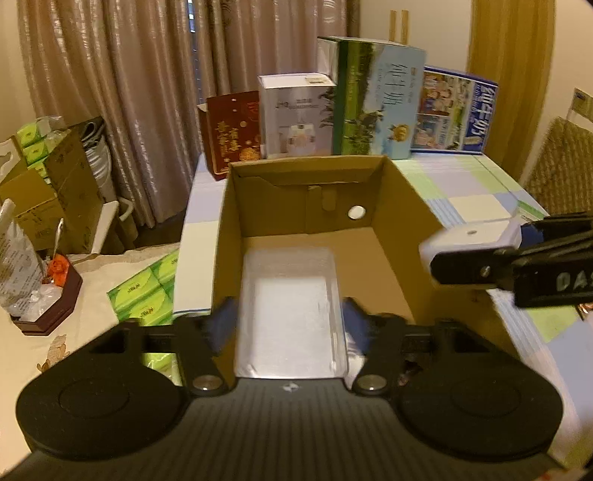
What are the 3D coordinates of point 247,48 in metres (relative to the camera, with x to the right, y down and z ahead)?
(-0.236, -0.936, 1.115)

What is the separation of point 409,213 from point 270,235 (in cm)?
21.0

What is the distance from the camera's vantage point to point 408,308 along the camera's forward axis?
331 mm

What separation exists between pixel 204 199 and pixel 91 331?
1.602 ft

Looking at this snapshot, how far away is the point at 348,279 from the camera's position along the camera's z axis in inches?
14.62

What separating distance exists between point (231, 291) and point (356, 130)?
439 millimetres

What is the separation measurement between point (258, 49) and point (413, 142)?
98.2 centimetres

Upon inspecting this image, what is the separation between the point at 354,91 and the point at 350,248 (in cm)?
31.3

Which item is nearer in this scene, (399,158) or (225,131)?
(225,131)

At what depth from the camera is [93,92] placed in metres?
0.991

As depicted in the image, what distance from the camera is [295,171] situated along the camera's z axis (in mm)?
359

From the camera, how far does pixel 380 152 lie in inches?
23.56

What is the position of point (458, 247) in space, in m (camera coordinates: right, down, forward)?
(0.093, 0.004, 0.141)

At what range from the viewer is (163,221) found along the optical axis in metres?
1.606

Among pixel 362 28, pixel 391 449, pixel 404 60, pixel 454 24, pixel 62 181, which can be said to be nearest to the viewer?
pixel 391 449

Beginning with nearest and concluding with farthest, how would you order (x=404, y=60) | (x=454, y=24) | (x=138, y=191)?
(x=404, y=60) < (x=454, y=24) < (x=138, y=191)

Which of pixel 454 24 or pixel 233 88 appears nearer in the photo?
pixel 454 24

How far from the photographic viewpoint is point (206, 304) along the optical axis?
34.4 cm

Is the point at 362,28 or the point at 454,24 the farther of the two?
the point at 362,28

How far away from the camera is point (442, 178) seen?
571mm

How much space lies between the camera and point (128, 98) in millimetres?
1096

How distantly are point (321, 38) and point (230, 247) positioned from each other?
482 mm

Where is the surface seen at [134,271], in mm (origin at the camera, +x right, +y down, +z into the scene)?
(-470, 92, 715)
